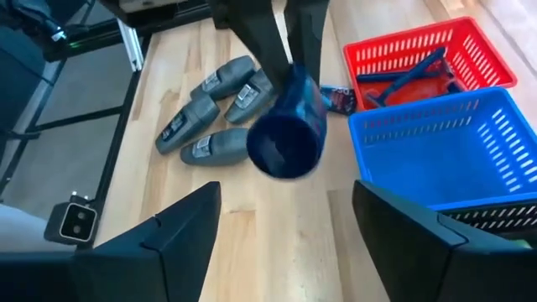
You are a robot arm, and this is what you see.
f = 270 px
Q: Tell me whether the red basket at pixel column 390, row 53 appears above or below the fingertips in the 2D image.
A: The red basket at pixel column 390, row 53 appears above the fingertips in the 2D image.
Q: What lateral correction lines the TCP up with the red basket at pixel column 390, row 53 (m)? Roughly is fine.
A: That's 0.15 metres to the right.
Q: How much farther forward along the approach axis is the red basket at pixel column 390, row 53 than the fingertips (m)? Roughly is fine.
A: The red basket at pixel column 390, row 53: 0.28 metres.
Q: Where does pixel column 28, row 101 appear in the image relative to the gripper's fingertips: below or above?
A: Pixel column 28, row 101 appears above the gripper's fingertips in the image.
